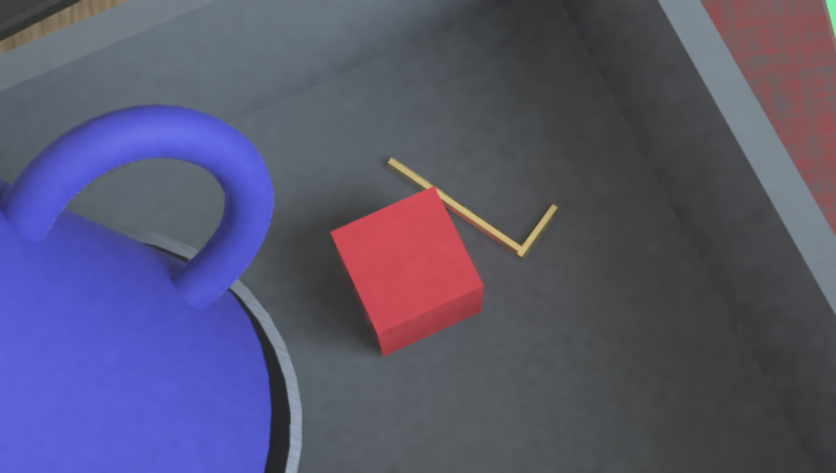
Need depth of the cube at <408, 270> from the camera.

343 mm.

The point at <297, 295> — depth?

373 mm.

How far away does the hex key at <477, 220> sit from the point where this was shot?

375 mm.

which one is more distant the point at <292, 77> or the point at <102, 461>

The point at <292, 77>.

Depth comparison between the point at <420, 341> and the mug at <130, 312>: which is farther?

The point at <420, 341>.

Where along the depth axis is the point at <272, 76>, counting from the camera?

372 mm.

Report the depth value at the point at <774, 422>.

360 mm.

